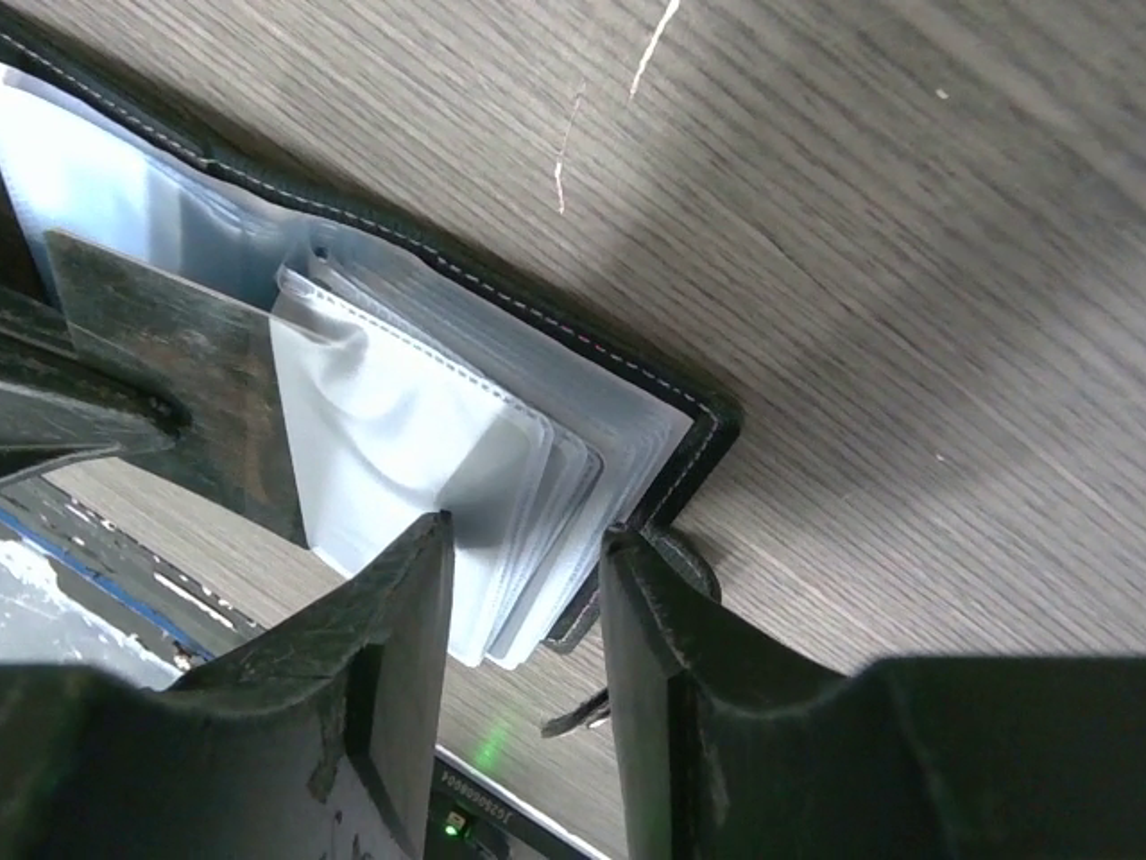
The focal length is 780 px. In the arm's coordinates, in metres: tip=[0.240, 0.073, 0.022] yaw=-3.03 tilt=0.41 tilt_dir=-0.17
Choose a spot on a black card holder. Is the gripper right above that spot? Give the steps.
Black card holder: at (8, 40)
Going straight down, the gripper lands at: (523, 532)
Error right in the image ~ -0.104 m
Error up in the image ~ 0.073 m
Image right, in the arm's axes = (cos(yaw), sin(yaw)) = (cos(-3.03), sin(-3.03)) = (-0.994, -0.111)
Image up, in the arm's axes = (-sin(yaw), cos(yaw)) = (0.111, -0.994)
Move = error right * image right + error up * image up = -0.104 * (-0.994, -0.111) + 0.073 * (0.111, -0.994) = (0.111, -0.061) m
New position = tip + move = (0.240, 0.073) + (0.111, -0.061) = (0.351, 0.012) m
Distance to move = sqrt(0.111**2 + (-0.061)**2) = 0.127 m
Lined up (within 0.02 m)? 0.127 >= 0.02, so no
